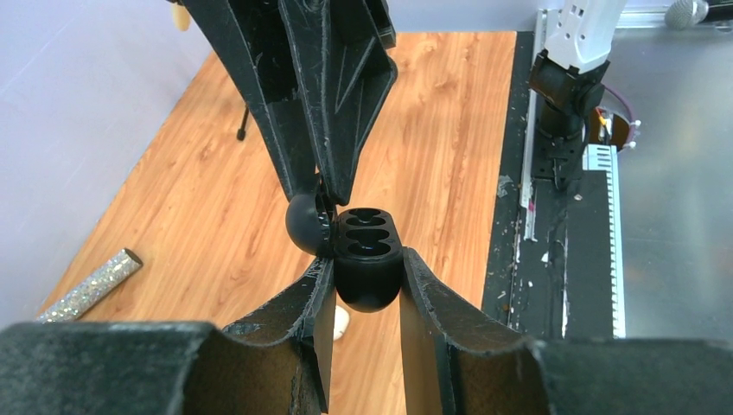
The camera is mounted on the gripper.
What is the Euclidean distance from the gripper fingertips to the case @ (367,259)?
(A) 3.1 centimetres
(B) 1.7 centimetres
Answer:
(A)
